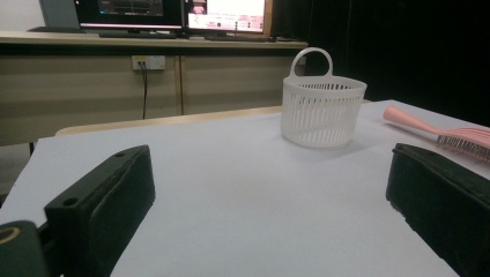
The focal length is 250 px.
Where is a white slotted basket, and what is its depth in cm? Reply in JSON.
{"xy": [321, 113], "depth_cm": 36.0}
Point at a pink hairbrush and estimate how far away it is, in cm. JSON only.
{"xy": [451, 135], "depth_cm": 40.4}
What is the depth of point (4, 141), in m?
1.229
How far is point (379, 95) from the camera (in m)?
1.271
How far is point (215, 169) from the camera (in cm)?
32.0
